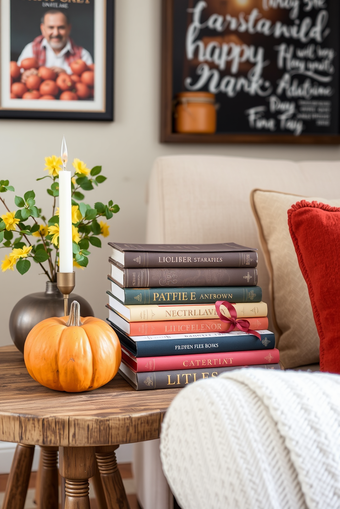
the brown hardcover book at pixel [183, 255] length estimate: 23.3 cm
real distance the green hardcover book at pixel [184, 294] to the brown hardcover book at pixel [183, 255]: 6.2 cm
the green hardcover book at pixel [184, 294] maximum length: 24.4 cm
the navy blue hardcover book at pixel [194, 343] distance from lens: 108.5 cm
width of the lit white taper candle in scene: 1.8 cm
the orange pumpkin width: 13.9 cm
